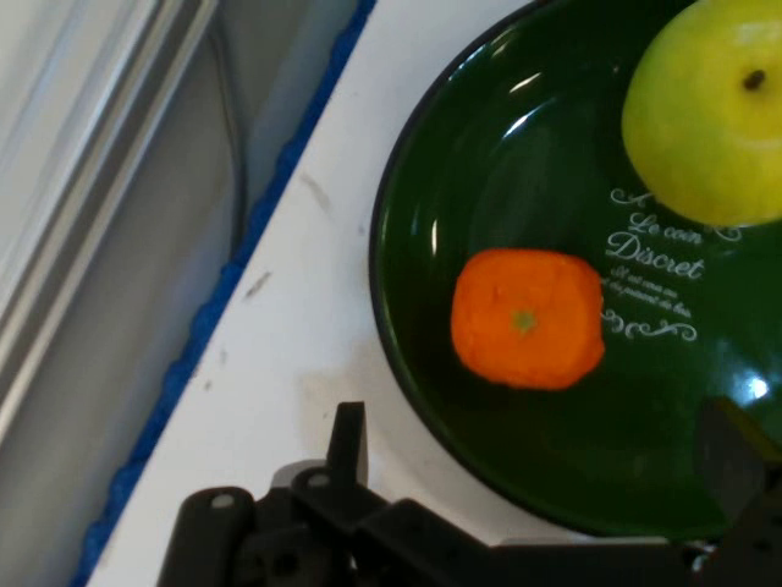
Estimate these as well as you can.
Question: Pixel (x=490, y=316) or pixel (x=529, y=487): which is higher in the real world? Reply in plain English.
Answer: Pixel (x=490, y=316) is higher.

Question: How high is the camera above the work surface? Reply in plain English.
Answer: It's 333 mm up.

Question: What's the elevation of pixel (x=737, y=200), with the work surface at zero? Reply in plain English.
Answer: It's 57 mm up.

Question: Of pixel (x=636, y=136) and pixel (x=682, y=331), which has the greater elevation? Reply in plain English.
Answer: It's pixel (x=636, y=136).

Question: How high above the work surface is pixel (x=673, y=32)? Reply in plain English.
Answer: It's 60 mm up.

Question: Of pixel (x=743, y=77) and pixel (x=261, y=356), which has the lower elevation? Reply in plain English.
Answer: Pixel (x=261, y=356) is lower.

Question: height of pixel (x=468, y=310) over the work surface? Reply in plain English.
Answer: It's 49 mm up.

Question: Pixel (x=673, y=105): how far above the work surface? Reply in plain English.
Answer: Its height is 67 mm.

